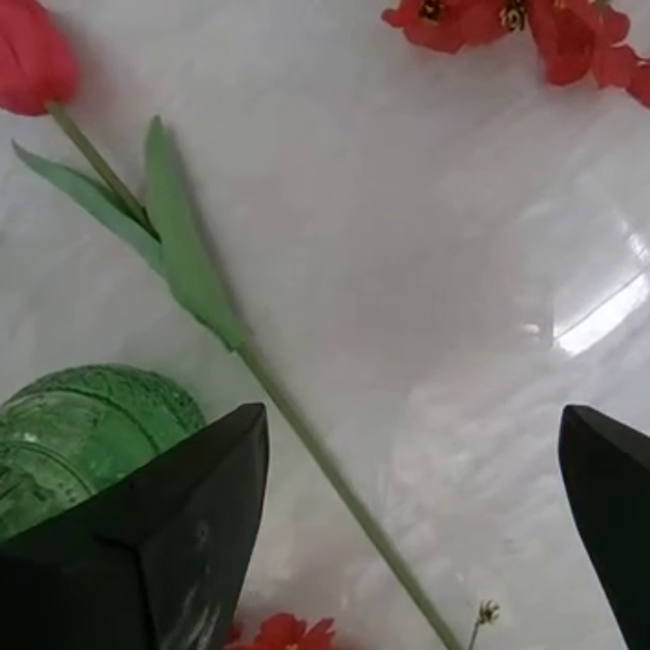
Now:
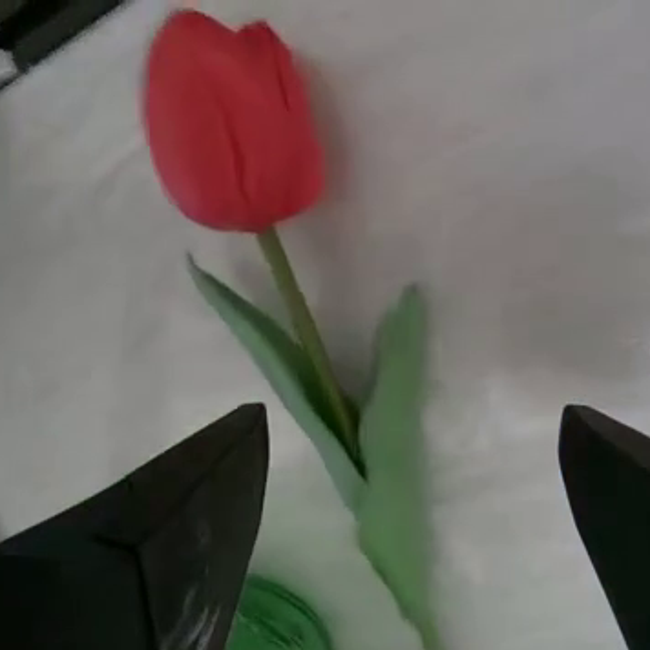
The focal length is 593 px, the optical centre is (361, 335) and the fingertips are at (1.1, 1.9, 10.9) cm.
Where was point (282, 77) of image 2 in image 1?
[31, 8]
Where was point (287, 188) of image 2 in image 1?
[49, 65]
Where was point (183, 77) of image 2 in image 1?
out of view
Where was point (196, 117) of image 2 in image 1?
out of view
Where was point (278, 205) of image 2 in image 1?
[46, 73]
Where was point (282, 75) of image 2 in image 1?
[31, 8]
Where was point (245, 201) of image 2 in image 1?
[26, 77]
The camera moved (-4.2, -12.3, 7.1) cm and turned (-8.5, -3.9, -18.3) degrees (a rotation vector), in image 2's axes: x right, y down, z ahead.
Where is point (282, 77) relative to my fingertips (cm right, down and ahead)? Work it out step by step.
Same point in image 1: (31, 8)
Lens distortion: small
With the camera's turn undone = (31, 8) rotated by (8.5, 3.9, 18.3) degrees = (190, -196)
Parallax in y = -196 - 77 = -273 px
Pixels from centre = -196 - 335 = -531 px
Depth = (focal length * move down - pixels from centre * move ahead) / parallax = (593 * (-12.3) - (-531) * 7.1) / (-273) = (-7293.9 - (-3770.1)) / (-273) = -3523.8 / (-273) = 12.9 cm
Right of the camera = (x - centre x) * depth / focal length = (282 - 361) * 12.9 / 593 = -1.7 cm
Down from the camera = (y - centre y) * depth / focal length = (77 - 335) * 12.9 / 593 = -5.6 cm
From the fingertips = (right, down, depth) - fingertips = (-1.7, -5.6, 12.9) - (1.1, 1.9, 10.9) = (-2.8, -7.5, 2.0) cm
If I closed now, would that point be between the fingertips? no
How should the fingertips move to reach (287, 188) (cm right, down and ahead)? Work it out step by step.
Same point in image 1: (49, 65)
Lens distortion: small
With the camera's turn undone = (49, 65) rotated by (8.5, 3.9, 18.3) degrees = (191, -126)
Parallax in y = -126 - 188 = -314 px
Pixels from centre = -126 - 335 = -461 px
Depth = (focal length * move down - pixels from centre * move ahead) / parallax = (593 * (-12.3) - (-461) * 7.1) / (-314) = (-7293.9 - (-3273.1)) / (-314) = -4020.8 / (-314) = 12.8 cm
Right of the camera = (x - centre x) * depth / focal length = (287 - 361) * 12.8 / 593 = -1.6 cm
Down from the camera = (y - centre y) * depth / focal length = (188 - 335) * 12.8 / 593 = -3.2 cm
From the fingertips = (right, down, depth) - fingertips = (-1.6, -3.2, 12.8) - (1.1, 1.9, 10.9) = (-2.7, -5.1, 1.9) cm
If I closed now, would that point be between the fingertips? no
